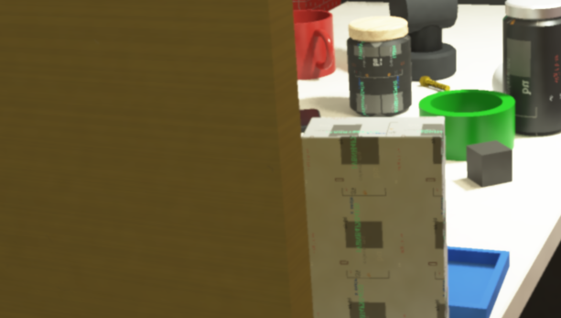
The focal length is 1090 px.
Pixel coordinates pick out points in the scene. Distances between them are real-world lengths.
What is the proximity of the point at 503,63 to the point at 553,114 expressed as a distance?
7.6 centimetres

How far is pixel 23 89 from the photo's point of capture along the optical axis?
17.93 inches

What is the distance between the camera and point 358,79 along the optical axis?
126.7 cm

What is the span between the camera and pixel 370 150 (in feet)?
2.260

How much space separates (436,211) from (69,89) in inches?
12.45

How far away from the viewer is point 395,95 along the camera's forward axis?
1.265 metres

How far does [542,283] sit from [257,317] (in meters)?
1.588

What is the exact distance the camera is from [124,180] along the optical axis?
448 mm

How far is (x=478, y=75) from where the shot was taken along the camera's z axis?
4.650 ft

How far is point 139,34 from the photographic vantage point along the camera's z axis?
0.421 m

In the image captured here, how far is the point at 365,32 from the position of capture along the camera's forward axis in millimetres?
1245

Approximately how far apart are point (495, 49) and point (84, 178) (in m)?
1.158

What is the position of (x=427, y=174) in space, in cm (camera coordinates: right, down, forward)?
(9.3, 1.0, 68.7)

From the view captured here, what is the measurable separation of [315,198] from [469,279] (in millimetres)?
203

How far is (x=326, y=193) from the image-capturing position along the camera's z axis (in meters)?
0.704

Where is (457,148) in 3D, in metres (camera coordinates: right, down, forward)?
(0.180, -0.011, 1.112)

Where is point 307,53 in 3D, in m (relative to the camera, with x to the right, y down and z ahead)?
(0.036, -0.139, 1.444)
